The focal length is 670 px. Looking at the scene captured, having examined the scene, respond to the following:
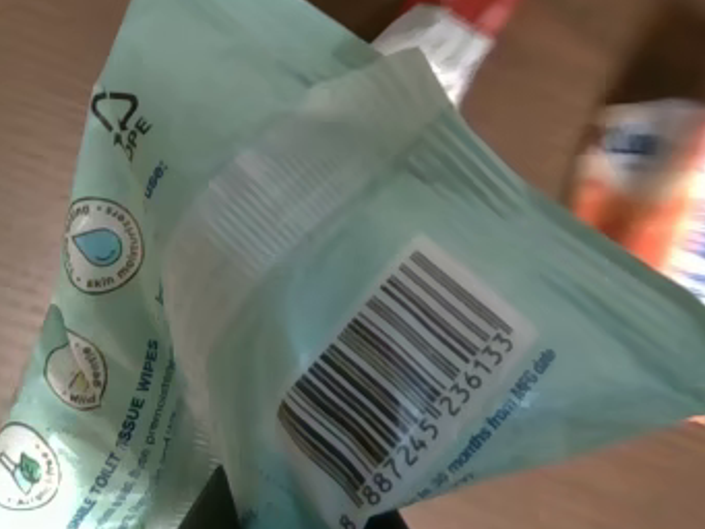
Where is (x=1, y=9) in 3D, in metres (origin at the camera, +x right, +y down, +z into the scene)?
(-0.101, -0.073, 0.181)

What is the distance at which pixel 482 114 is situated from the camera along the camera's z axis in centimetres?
20.4

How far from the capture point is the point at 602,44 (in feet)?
0.666

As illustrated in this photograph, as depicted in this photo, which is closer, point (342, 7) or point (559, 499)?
point (342, 7)

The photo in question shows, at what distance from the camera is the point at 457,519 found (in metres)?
0.238

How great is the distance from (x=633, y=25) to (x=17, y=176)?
187 mm

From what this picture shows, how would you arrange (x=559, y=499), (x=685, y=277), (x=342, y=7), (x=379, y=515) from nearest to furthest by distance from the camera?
(x=379, y=515)
(x=685, y=277)
(x=342, y=7)
(x=559, y=499)

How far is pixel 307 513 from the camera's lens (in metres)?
0.076

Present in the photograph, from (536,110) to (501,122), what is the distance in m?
0.011

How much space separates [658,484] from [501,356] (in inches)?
7.92

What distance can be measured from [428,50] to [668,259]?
0.080m

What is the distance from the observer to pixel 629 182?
0.600ft

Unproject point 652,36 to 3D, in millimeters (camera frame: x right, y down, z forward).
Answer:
(86, -66, 204)

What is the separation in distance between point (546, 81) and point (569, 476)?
13.2 centimetres

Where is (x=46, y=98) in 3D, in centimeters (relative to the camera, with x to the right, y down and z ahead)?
(-9.0, -4.9, 18.9)

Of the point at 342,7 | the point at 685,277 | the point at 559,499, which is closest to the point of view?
the point at 685,277

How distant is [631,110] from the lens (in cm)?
19.2

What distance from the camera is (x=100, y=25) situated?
0.186 metres

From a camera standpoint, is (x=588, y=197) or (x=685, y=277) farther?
(x=588, y=197)

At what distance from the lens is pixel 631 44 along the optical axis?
0.669 ft

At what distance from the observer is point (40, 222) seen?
0.647ft
